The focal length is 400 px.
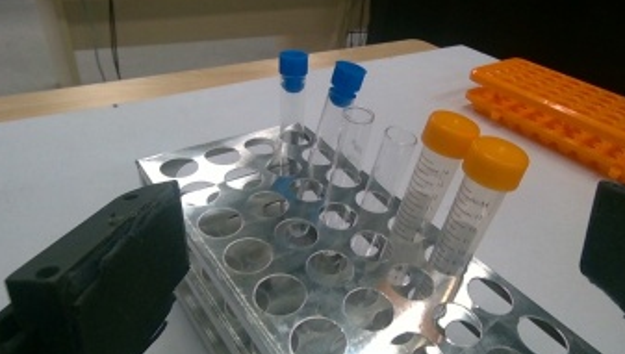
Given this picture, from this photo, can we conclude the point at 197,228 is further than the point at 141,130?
No

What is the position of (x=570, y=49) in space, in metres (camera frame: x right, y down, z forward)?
(0.717, -0.357, 1.074)

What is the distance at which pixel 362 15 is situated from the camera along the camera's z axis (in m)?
1.887

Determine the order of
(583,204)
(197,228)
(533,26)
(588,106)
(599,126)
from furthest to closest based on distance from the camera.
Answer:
(533,26), (588,106), (599,126), (583,204), (197,228)

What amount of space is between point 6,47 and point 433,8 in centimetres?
219.6

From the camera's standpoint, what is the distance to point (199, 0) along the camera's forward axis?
61.65 inches

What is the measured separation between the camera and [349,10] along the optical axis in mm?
1893

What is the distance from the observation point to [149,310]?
0.075 meters

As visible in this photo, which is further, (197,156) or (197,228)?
(197,156)

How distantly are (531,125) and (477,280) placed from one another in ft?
1.069

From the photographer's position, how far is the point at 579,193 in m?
0.363

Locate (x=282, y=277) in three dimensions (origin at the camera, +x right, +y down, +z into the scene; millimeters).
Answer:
(-11, 39, 159)

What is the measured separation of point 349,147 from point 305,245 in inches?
2.10

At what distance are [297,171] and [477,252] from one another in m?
0.157

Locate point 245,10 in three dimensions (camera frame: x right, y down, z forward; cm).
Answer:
(-26.9, -68.1, 168.1)

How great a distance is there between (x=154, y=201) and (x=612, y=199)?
0.309 ft

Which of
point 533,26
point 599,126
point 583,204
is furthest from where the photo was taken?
point 533,26

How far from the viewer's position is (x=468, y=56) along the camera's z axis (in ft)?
2.207

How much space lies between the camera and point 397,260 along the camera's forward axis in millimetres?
171

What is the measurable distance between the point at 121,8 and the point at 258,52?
0.899m

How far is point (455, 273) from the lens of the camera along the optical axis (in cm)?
16.5

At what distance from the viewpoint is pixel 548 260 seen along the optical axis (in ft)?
0.936

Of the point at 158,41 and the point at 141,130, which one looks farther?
the point at 158,41
